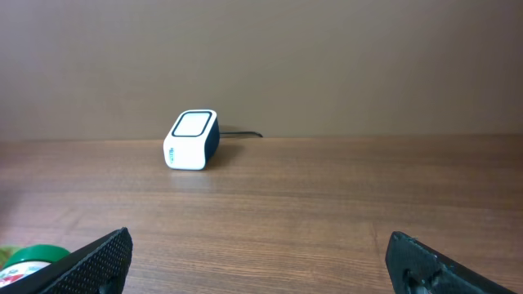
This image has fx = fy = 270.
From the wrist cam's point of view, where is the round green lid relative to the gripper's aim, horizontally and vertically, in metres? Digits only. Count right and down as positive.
-0.220, 0.143
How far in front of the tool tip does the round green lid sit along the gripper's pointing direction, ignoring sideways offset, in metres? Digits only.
0.128
